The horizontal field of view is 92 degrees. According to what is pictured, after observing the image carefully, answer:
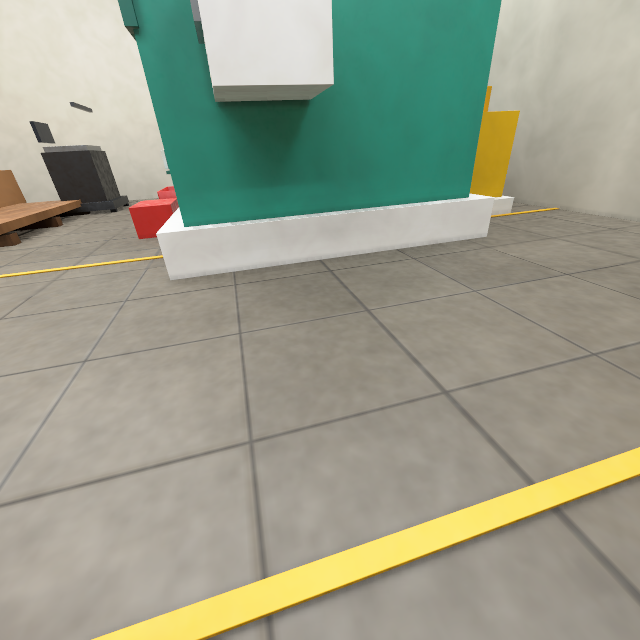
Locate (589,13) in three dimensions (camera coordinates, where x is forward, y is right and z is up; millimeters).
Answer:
(2733, 2381, 2708)

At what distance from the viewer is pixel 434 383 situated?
1000 millimetres

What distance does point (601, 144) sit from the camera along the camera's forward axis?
281.6cm

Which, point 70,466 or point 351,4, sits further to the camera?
point 351,4

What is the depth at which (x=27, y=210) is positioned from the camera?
12.756ft

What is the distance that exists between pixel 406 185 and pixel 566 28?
8.424 ft

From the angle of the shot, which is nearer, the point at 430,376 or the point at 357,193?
the point at 430,376

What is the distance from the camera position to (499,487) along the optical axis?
68.9 centimetres

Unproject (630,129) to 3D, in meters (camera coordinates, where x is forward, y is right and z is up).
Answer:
(2.600, 2.610, 1.602)

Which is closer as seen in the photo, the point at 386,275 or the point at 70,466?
the point at 70,466

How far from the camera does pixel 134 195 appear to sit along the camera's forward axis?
248.50 inches

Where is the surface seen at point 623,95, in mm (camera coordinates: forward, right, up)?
(2606, 2557, 1891)

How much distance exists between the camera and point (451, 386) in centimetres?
98.4

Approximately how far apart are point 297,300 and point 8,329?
1407mm

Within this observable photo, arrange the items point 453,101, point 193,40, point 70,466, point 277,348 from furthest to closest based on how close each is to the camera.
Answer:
1. point 453,101
2. point 193,40
3. point 277,348
4. point 70,466

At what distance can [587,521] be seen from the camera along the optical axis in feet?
2.032

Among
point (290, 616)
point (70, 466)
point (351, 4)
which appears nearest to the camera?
point (290, 616)

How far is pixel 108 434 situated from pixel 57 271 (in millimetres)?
2062

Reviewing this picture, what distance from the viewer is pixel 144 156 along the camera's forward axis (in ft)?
19.909

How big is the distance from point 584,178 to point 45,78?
8016 mm

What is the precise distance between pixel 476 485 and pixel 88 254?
10.573 feet

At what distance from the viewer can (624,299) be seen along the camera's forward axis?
143.4 cm

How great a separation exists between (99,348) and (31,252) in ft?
8.022
